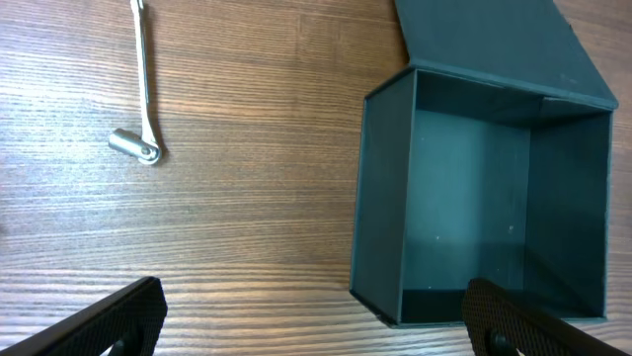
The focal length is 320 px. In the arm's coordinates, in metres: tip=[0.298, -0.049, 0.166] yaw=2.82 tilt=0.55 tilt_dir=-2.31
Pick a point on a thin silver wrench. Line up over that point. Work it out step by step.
Thin silver wrench: pixel (141, 147)
Where the gripper would land: (262, 227)
Offset right in the image ≈ -0.091 m
Offset up in the image ≈ 0.061 m
Image right, in the arm's axes = (cos(yaw), sin(yaw)) = (cos(2.82), sin(2.82)) = (-0.949, 0.316)
Image up, in the arm's axes = (-sin(yaw), cos(yaw)) = (-0.316, -0.949)
Move = offset right × image right + offset up × image up = -0.091 × (-0.949, 0.316) + 0.061 × (-0.316, -0.949) = (0.067, -0.087) m
Target = tip + move = (0.298, -0.049) + (0.067, -0.087) = (0.365, -0.136) m
Length of the move = √(0.067² + (-0.087)²) = 0.110 m
Lined up before moving (within 0.02 m)? 0.110 ≥ 0.02, so no
